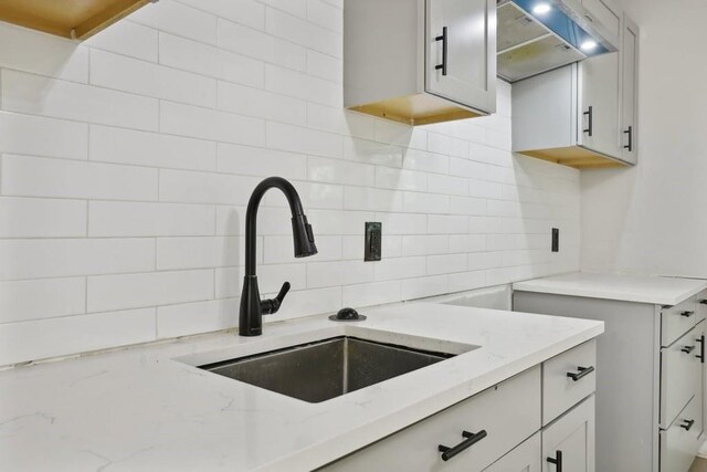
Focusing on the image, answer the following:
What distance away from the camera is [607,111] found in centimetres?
267

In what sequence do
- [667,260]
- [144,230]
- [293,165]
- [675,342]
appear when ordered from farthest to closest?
[667,260] > [675,342] > [293,165] > [144,230]

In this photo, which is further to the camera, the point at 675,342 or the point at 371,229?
the point at 675,342

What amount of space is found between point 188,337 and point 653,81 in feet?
9.94

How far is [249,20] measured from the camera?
1348 mm

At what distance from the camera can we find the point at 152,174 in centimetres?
113

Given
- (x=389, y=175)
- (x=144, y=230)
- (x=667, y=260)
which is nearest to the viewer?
(x=144, y=230)

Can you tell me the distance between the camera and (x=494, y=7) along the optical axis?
170 centimetres

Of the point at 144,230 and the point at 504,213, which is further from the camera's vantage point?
the point at 504,213

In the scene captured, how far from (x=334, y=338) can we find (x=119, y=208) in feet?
2.16

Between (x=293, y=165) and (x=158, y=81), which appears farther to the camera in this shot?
(x=293, y=165)

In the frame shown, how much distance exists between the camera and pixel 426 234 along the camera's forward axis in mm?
1967

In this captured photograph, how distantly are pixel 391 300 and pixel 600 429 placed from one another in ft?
3.79

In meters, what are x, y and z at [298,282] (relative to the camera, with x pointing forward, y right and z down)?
(1.48, -0.16, 0.14)

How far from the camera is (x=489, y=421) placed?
1.02 m

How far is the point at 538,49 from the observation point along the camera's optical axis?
2.22m

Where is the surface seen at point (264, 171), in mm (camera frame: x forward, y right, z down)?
(1384, -251, -181)

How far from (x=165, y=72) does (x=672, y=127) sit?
9.43 ft

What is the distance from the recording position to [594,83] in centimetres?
255

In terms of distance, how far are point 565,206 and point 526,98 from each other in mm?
827

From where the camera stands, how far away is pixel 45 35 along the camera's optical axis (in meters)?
0.97

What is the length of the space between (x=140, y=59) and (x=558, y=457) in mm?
1415

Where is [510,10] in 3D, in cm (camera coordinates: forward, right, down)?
(180, 58, -83)
